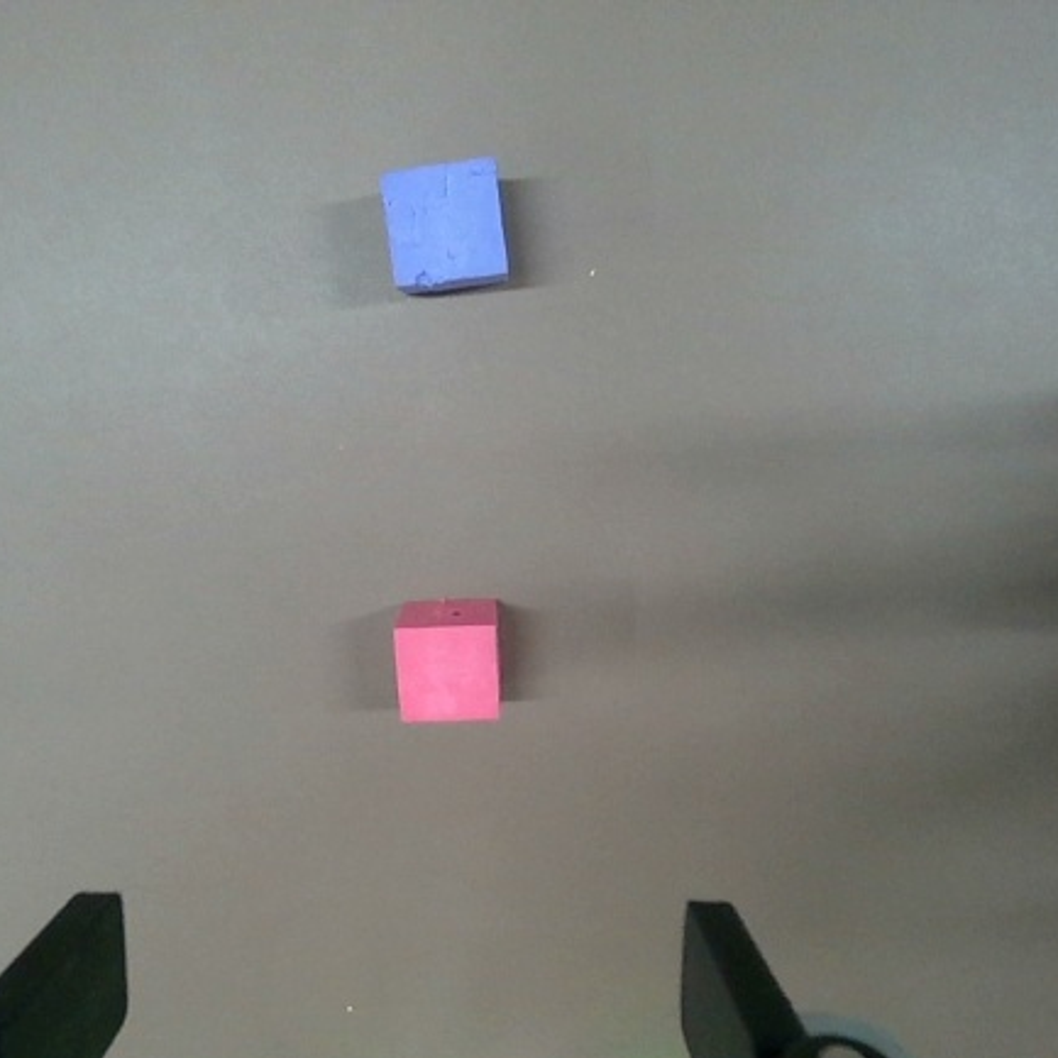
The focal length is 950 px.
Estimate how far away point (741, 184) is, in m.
0.55
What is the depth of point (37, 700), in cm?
64.0
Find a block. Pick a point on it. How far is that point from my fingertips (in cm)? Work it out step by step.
Where the fingertips would meet: at (405, 955), depth ≈ 16.4 cm
Block: at (443, 208), depth ≈ 49.9 cm
Ahead = object depth - fingertip depth = 49.9 - 16.4 = 33.5 cm
Right of the fingertips ≈ -0.1 cm
Down from the fingertips ≈ -26.7 cm
Distance = sqrt(ahead^2 + right^2 + down^2) = sqrt(33.5^2 + (-0.1)^2 + (-26.7)^2) = 42.8 cm
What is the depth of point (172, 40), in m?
0.54
